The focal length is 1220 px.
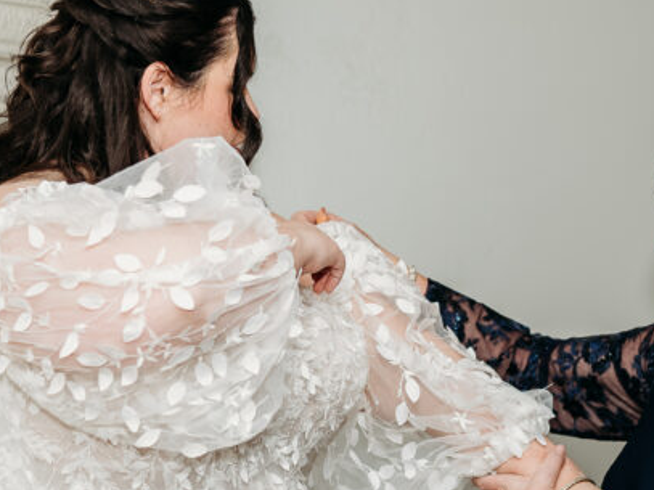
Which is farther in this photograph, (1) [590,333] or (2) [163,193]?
(1) [590,333]

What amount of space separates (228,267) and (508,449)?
587 mm

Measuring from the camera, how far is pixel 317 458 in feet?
5.64

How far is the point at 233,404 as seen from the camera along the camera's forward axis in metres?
1.28

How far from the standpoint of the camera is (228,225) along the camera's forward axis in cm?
125

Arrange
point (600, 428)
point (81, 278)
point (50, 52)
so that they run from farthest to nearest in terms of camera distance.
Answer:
point (600, 428), point (50, 52), point (81, 278)

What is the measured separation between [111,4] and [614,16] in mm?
1282

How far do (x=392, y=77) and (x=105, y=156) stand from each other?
3.25 feet

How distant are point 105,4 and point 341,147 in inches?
36.1

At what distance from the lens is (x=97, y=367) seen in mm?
1248

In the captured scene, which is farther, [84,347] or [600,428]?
[600,428]

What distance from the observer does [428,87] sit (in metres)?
2.39

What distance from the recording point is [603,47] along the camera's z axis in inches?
96.5

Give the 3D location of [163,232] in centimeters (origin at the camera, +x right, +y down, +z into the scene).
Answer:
(-16, -1, 124)

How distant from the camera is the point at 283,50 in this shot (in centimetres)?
235

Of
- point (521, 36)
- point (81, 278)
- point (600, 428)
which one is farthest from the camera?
point (521, 36)

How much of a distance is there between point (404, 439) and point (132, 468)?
452 mm

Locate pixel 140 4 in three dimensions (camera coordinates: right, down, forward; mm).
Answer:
(-224, -290, 1491)

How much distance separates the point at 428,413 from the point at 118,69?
24.2 inches

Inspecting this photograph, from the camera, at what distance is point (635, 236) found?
2.46m

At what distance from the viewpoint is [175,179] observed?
1.30 meters

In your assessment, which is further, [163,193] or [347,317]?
[347,317]

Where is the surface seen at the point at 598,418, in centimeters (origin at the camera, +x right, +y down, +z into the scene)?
(43, 27, 190)
